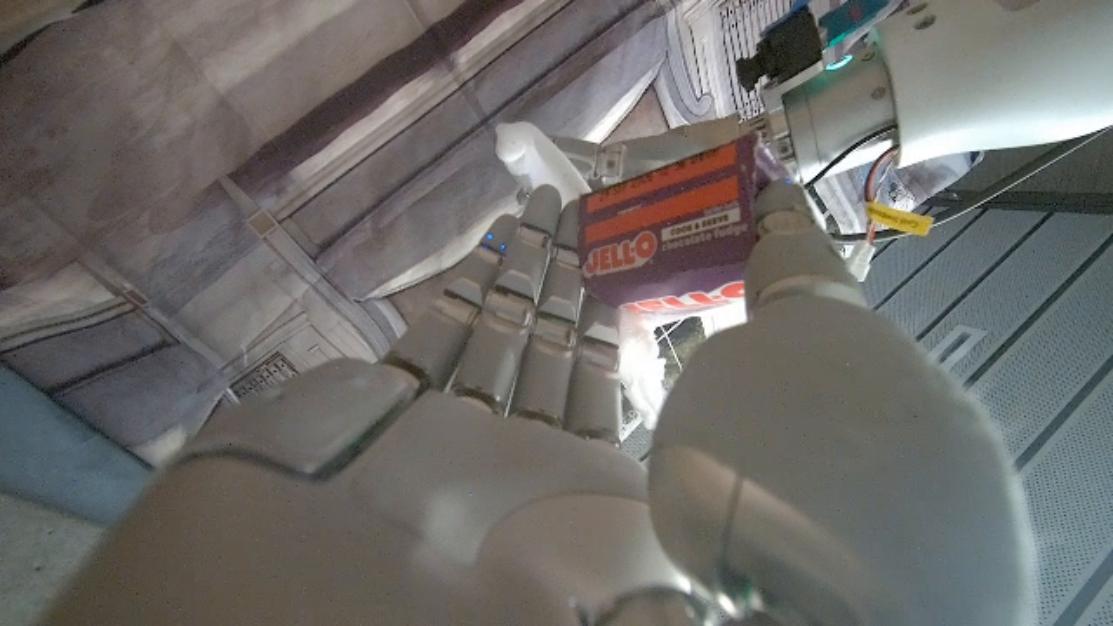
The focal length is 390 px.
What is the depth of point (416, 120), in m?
0.51
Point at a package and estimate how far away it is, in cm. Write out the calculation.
Position in the image: (666, 225)
Endpoints: (584, 277), (752, 214)
Size in the image = sqrt((752 - 584)^2 + (277 - 214)^2) = 179 px
Physical size ≈ 5.3 cm
Depth = focal length * physical size / size in the image = 390 * 5.3 / 179 = 11.5 cm
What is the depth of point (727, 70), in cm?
63.8
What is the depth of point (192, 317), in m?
0.50
